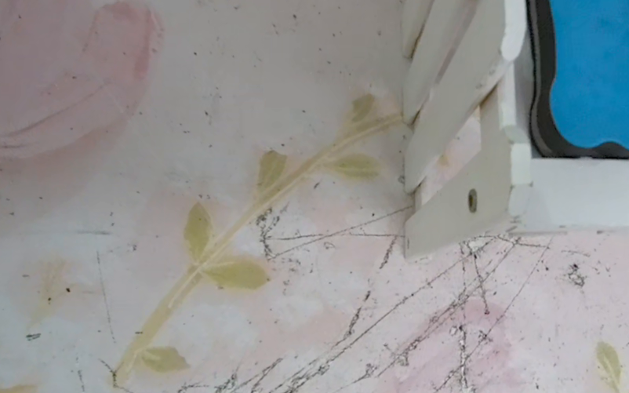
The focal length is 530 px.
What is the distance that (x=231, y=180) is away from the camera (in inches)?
11.67

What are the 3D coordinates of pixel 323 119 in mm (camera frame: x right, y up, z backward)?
(8, 38, -300)

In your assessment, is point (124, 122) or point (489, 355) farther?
point (124, 122)

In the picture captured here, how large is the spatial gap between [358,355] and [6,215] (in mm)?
171

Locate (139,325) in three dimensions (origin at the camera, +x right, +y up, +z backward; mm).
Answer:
(-78, -59, -286)

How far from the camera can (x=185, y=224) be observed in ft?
0.963

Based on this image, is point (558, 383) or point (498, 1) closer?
point (498, 1)

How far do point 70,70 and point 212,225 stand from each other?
9.5cm

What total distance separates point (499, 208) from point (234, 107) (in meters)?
0.200

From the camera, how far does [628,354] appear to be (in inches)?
10.59

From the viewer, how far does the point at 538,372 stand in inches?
10.66

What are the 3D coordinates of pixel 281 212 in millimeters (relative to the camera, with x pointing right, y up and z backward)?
(-14, -9, -292)

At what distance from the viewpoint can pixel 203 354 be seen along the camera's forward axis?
282 mm

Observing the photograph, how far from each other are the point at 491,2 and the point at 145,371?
229 mm

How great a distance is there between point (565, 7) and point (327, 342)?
0.194m

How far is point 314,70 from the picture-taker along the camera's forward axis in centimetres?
30.5

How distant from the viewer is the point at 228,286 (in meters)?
0.287

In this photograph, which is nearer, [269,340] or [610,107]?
[610,107]

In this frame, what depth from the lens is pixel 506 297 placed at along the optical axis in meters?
0.279

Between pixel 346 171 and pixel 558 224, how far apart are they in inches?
6.38

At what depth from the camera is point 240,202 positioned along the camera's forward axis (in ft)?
0.965
